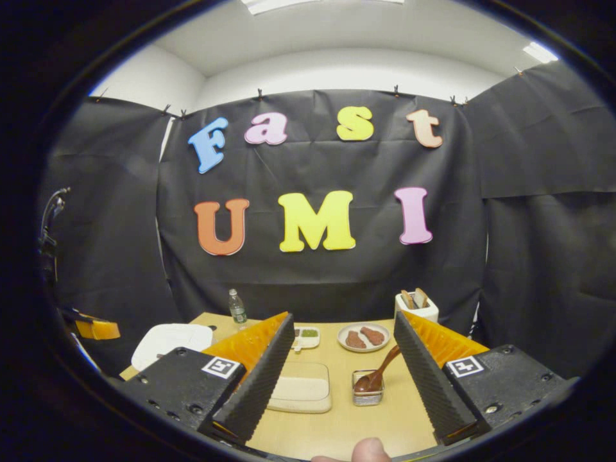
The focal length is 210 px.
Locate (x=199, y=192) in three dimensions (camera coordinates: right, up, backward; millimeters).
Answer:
(-603, 237, -992)

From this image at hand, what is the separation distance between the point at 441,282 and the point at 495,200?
1.962 ft

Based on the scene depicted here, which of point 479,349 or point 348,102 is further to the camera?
point 348,102

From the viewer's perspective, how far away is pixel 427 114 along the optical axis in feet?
2.987

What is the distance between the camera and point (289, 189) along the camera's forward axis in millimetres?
998

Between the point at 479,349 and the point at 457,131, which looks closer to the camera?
the point at 479,349

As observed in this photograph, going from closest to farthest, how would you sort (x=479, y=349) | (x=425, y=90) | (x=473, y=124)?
(x=479, y=349), (x=473, y=124), (x=425, y=90)

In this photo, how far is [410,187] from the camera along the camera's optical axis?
3.014ft

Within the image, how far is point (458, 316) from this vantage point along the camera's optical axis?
2.726 feet

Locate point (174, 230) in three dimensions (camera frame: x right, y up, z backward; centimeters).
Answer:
(-77.1, 1.0, -98.8)

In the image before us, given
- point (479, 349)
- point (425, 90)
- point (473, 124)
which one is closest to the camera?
point (479, 349)

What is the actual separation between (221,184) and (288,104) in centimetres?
64.1

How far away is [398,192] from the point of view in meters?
0.924

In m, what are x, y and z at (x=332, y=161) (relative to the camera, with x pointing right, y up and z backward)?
(0.114, 0.398, -0.979)

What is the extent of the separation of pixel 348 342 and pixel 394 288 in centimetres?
41.6

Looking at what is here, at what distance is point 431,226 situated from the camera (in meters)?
0.896

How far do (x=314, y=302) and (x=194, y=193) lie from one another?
913mm

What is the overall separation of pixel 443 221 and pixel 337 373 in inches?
36.66

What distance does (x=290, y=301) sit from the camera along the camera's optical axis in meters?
0.970

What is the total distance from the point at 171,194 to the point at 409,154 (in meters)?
1.346

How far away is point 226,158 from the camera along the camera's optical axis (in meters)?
0.992

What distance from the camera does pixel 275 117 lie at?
99.0cm
